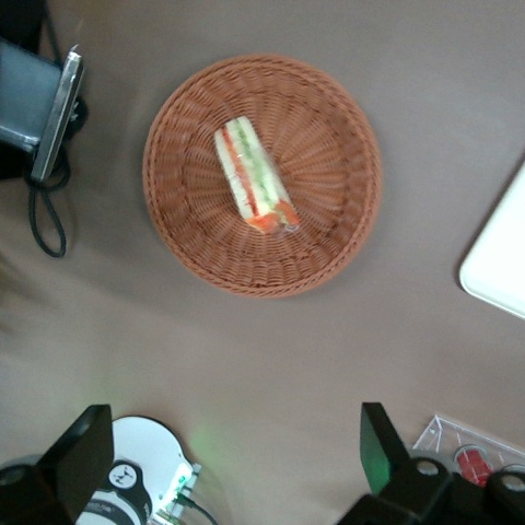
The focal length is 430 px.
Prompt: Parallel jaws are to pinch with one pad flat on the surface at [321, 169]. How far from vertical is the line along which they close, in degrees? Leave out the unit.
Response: 3

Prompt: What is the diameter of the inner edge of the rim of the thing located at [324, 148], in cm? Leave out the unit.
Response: 27.5

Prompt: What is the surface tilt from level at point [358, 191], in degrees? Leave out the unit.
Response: 58

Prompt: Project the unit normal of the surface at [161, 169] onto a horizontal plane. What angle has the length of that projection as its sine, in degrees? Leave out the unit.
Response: 59

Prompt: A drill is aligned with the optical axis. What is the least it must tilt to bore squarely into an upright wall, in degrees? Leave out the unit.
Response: 70

